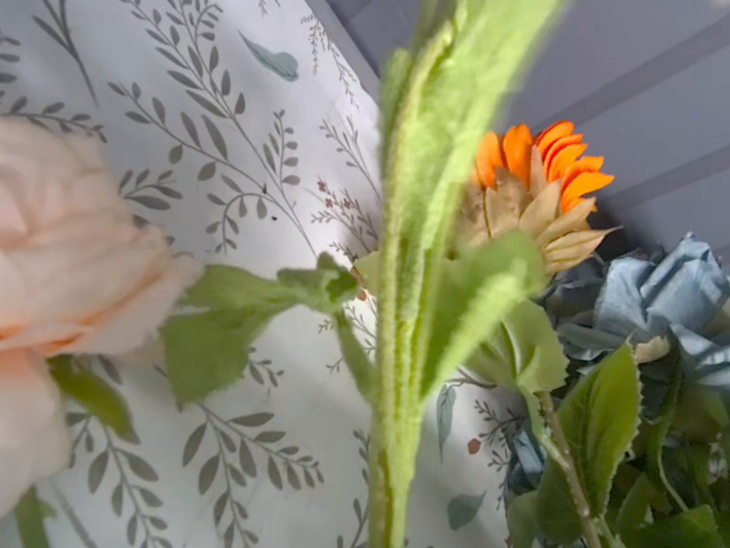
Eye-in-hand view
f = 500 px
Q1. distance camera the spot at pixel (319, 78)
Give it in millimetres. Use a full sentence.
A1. From the viewpoint of this photo, the spot at pixel (319, 78) is 233 millimeters away.

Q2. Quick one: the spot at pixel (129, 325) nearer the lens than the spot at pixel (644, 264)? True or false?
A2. True

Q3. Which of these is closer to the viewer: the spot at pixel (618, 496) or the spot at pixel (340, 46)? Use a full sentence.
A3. Depth-wise, of the spot at pixel (618, 496) and the spot at pixel (340, 46), the nearer is the spot at pixel (618, 496).

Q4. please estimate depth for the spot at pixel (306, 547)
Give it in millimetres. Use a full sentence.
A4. The camera is separated from the spot at pixel (306, 547) by 156 millimeters.

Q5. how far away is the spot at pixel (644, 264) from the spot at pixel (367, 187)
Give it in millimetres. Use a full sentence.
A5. The vector from the spot at pixel (367, 187) to the spot at pixel (644, 264) has a length of 135 millimeters.

